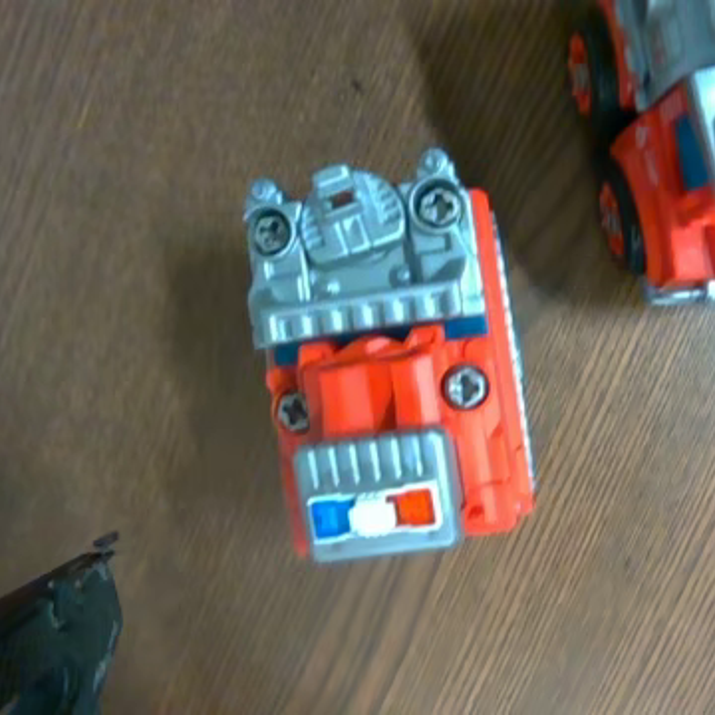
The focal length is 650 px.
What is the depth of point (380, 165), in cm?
20.9
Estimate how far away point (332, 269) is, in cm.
15.3
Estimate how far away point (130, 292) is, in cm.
22.0
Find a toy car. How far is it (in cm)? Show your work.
Location: (378, 296)
Opposite edges: (356, 170), (422, 549)
Apparent size = sqrt((422 - 356)**2 + (549 - 170)**2) = 385 px
True size ~ 8.7 cm
Distance = focal length * true size / apparent size = 650 * 8.7 / 385 = 14.7 cm
